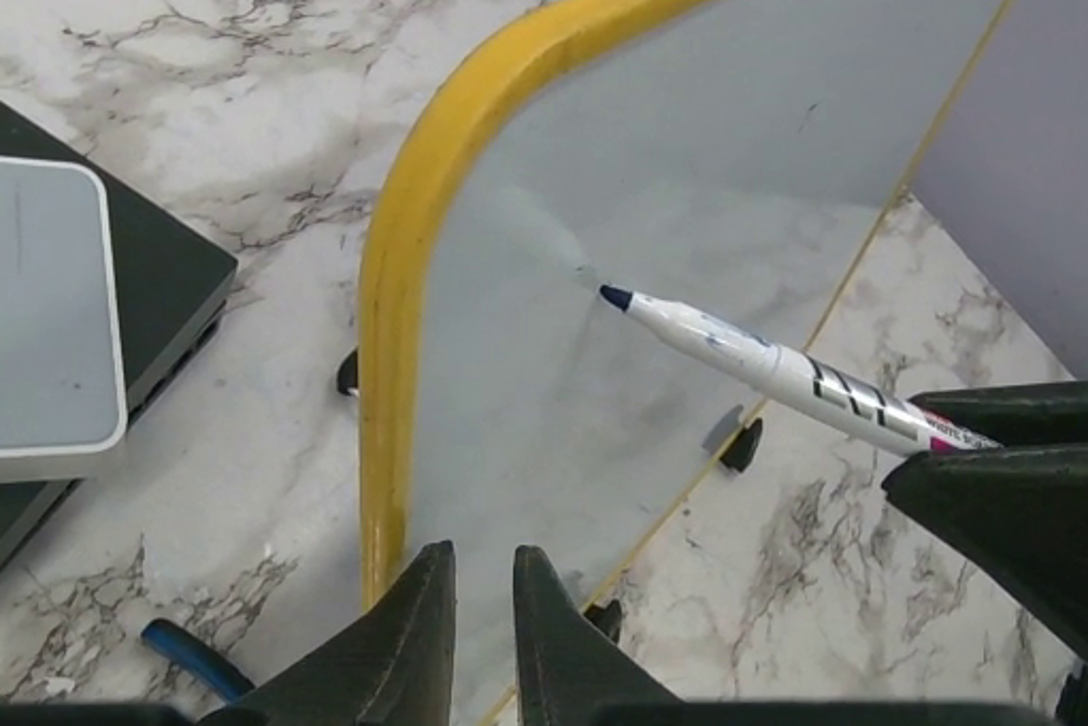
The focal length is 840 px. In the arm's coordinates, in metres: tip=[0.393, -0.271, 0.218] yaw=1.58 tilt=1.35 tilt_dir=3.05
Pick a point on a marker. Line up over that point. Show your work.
Marker: at (848, 405)
Going straight down, the gripper lands at: (281, 722)
Gap right in the image ~ 0.058 m
Gap up in the image ~ 0.028 m
Image right, in the arm's axes = (cos(yaw), sin(yaw)) = (cos(1.58), sin(1.58)) = (-0.009, 1.000)
Image up, in the arm's axes = (-sin(yaw), cos(yaw)) = (-1.000, -0.009)
Move = gap right * image right + gap up * image up = 0.058 * (-0.009, 1.000) + 0.028 * (-1.000, -0.009) = (-0.029, 0.058) m
Goal = tip + move = (0.393, -0.271) + (-0.029, 0.058) = (0.364, -0.213) m
Length of the move = sqrt((-0.029)**2 + 0.058**2) = 0.065 m
Lined up to begin with (within 0.02 m)? 0.065 >= 0.02, so no
